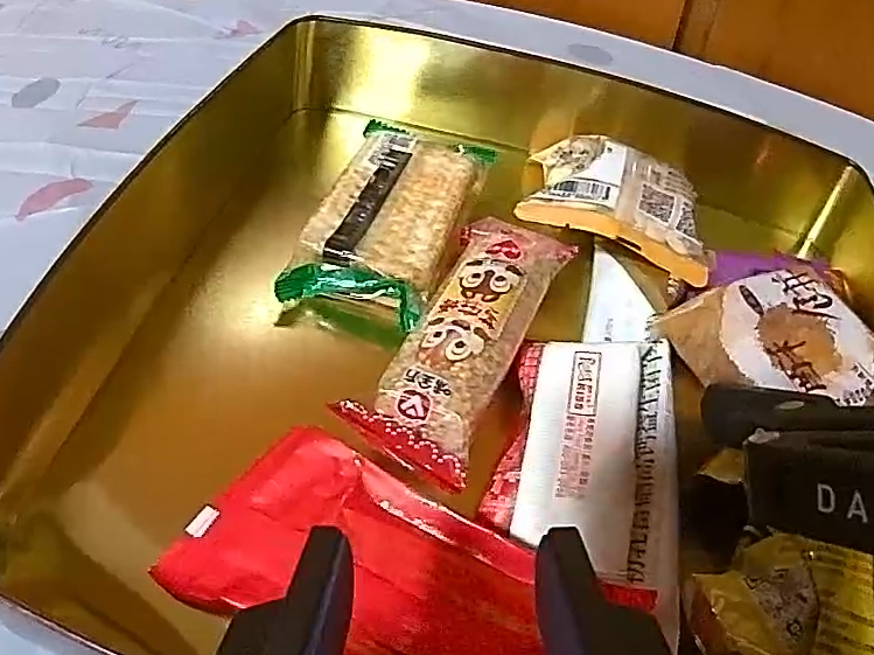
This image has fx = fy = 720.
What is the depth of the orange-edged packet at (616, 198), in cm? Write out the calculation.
Actual size: about 6.6 cm
Edges: (540, 170), (698, 229)
Apparent size = sqrt((698 - 540)^2 + (229 - 170)^2) = 169 px
Depth = focal length * actual size / apparent size = 720 * 6.6 / 169 = 28.1 cm
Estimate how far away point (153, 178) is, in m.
0.22
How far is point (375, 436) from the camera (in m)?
0.20
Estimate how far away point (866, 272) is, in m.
0.27
